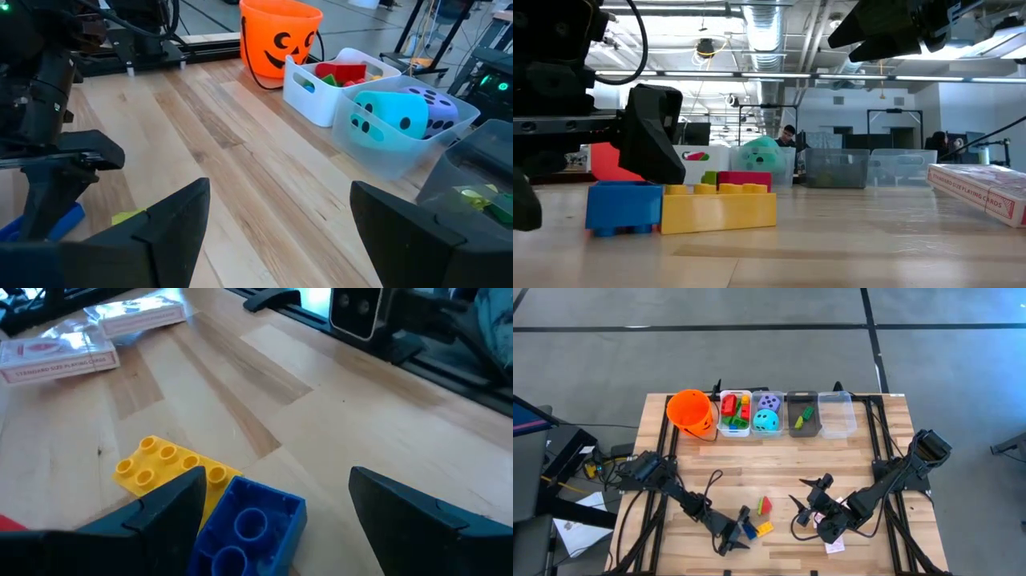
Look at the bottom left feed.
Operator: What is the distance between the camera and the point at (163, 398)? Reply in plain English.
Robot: Its depth is about 7.3 in.
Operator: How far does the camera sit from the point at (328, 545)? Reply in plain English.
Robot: The depth is 4.0 in.
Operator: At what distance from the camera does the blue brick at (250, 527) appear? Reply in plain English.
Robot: 4.0 in.
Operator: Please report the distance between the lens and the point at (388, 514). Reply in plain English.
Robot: About 3.2 in.
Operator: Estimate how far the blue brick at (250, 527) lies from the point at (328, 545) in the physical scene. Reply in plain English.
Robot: It's about 1.2 in.
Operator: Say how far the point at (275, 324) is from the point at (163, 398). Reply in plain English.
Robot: Somewhere around 4.5 in.
